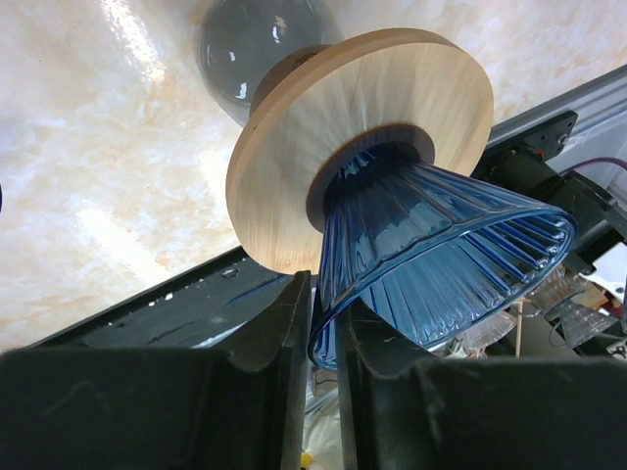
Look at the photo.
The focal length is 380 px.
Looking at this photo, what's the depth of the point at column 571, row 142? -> ~51.3 centimetres
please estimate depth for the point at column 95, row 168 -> ~25.8 centimetres
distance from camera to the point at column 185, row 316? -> ~42.5 centimetres
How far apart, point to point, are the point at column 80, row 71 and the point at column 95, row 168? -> ~6.8 centimetres
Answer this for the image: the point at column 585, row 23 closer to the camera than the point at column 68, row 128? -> no
